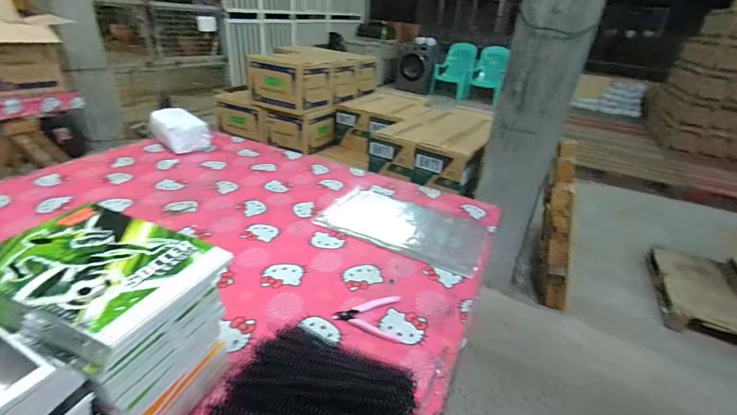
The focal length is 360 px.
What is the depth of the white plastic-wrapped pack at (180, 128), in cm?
124.0
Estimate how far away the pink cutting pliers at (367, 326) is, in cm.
64.0
